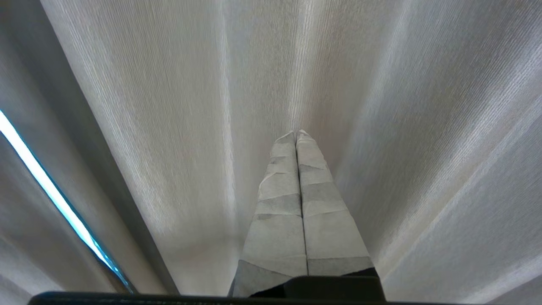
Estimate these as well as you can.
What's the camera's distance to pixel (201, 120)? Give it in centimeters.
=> Approx. 47.9 centimeters
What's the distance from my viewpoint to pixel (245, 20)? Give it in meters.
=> Approx. 0.365 meters
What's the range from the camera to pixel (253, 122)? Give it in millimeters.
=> Approx. 488 millimeters
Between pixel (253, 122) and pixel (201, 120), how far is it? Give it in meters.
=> Approx. 0.091 meters
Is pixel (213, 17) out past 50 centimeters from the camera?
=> No
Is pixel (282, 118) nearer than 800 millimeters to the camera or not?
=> Yes
